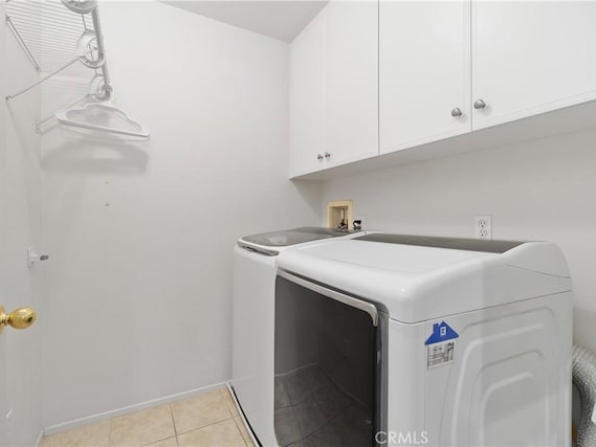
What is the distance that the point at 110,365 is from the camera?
4.84 ft

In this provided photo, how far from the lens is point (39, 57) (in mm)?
1260

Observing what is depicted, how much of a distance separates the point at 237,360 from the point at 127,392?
657 millimetres

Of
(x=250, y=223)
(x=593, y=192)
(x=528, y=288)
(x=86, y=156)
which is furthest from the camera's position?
(x=250, y=223)

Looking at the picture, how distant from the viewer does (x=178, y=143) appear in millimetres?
1636

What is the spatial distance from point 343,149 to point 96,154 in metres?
1.34

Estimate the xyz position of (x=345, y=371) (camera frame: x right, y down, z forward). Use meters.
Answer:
(0.13, 0.40, 0.75)

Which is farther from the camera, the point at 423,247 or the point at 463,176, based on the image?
the point at 463,176

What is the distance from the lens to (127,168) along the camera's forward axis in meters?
1.50

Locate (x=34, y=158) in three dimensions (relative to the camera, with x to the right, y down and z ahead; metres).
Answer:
(-1.25, -0.31, 1.22)

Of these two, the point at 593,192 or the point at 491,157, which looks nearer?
the point at 593,192

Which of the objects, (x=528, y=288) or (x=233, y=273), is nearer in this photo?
(x=528, y=288)

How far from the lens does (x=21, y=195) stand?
1072 millimetres

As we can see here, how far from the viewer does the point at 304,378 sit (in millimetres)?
952

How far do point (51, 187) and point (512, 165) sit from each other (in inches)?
83.8

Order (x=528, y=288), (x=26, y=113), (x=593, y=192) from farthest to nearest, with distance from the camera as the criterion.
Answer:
(x=26, y=113)
(x=593, y=192)
(x=528, y=288)

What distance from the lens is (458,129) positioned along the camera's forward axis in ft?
3.16

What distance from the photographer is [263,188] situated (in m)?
1.91

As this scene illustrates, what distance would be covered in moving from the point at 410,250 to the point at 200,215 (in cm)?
128

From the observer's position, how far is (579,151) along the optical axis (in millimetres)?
973

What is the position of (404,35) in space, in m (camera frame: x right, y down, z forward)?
(0.42, -0.76, 1.11)

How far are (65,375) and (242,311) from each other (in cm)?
99

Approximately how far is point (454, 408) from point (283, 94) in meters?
1.98
